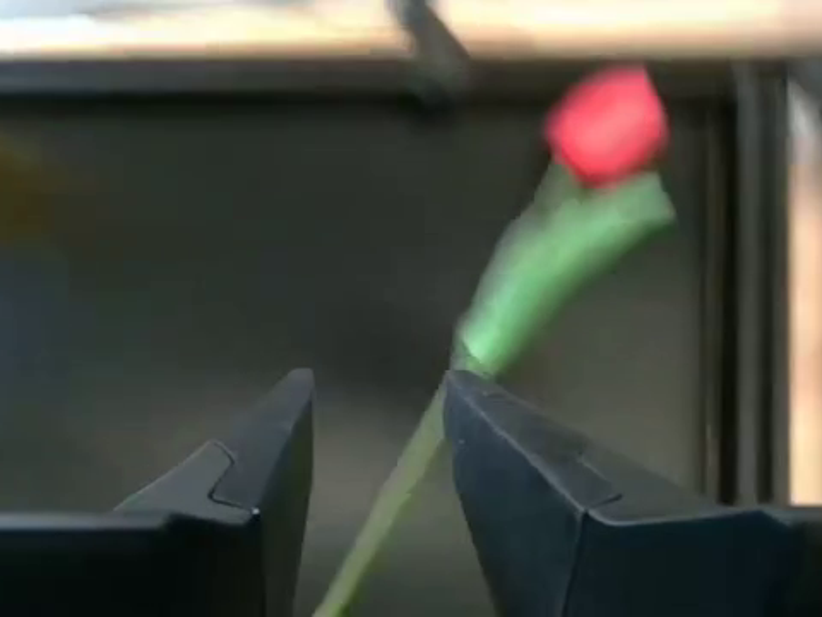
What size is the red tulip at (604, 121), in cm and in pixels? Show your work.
True size ≈ 4.8 cm
Edge pixels: (584, 81), (631, 176)
Size in pixels = √((631 − 584)² + (176 − 81)²) = 106 px
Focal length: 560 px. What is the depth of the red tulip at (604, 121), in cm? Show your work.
Distance from the camera = focal length × true size ÷ size in pixels = 560 × 4.8 ÷ 106 = 25.4 cm
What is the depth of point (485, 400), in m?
0.09
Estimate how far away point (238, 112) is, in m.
0.29
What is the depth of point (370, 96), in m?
0.28
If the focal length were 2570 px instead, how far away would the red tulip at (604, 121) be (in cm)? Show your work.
Distance from the camera = focal length × true size ÷ size in pixels = 2570 × 4.8 ÷ 106 = 116.4 cm
